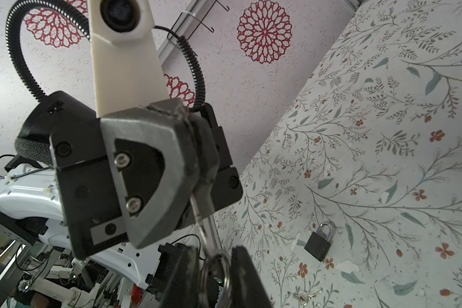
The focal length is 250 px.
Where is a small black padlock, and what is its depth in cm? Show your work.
Pixel: (319, 242)
Edges: (312, 255), (329, 223)
Apparent span = √((329 − 312)² + (255 − 223)²) = 36 px
True span ≈ 5.2 cm
Distance from the camera = focal length × true span ÷ apparent span = 250 × 5.2 ÷ 36 = 36.1 cm
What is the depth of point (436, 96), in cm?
34.8
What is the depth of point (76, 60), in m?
0.656
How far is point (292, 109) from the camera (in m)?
0.680
